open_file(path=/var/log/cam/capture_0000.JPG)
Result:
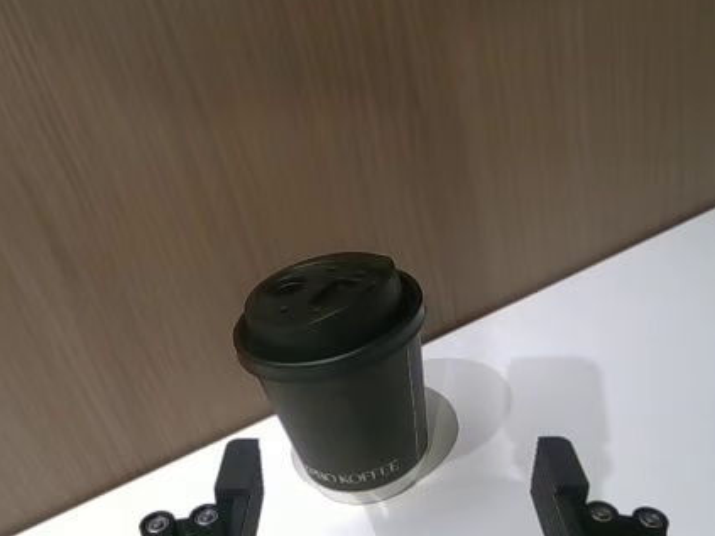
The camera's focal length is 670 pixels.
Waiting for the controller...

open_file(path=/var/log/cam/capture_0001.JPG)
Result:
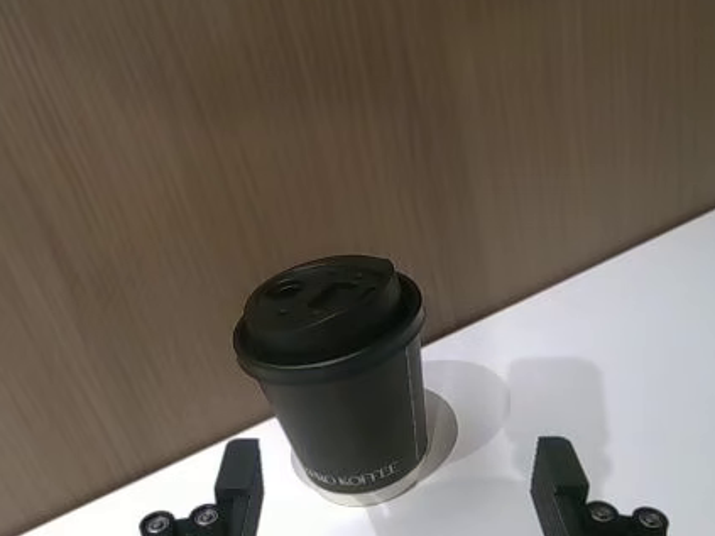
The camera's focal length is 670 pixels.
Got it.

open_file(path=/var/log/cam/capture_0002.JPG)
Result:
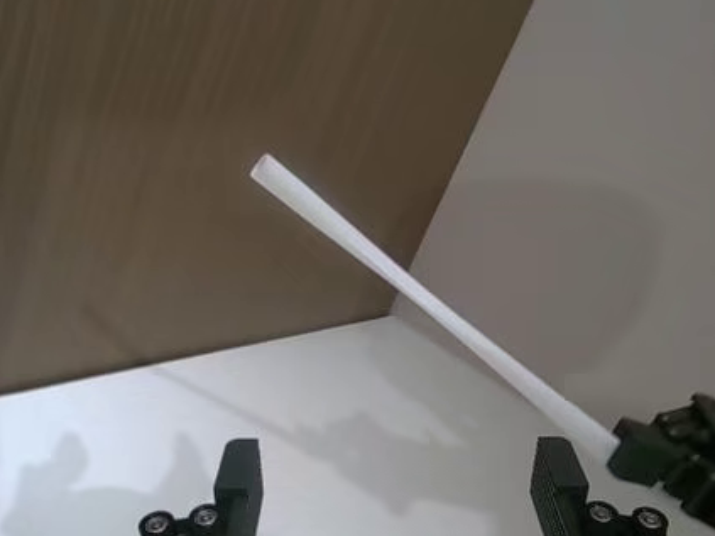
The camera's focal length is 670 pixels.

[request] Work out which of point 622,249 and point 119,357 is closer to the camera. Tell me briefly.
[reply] Point 119,357 is closest.
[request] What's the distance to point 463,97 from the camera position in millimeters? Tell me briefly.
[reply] About 710 mm from the camera.
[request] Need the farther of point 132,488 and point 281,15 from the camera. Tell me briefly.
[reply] Point 281,15, by depth.
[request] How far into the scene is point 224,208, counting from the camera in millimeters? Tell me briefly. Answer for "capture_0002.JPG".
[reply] Roughly 495 mm from the viewpoint.
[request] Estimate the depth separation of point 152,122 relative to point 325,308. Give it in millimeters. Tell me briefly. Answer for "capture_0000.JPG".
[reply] Around 45 mm, I think.
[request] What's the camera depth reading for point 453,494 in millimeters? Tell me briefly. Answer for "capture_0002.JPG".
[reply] The depth is 482 mm.
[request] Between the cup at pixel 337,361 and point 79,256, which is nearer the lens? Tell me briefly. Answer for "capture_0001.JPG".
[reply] The cup at pixel 337,361 is nearer the lens.
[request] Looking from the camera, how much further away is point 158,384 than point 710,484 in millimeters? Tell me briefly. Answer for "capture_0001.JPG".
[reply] By about 86 mm.
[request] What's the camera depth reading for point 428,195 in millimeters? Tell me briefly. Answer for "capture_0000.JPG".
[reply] Around 409 mm.
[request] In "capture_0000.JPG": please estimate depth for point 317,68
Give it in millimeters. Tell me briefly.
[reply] Close to 355 mm.
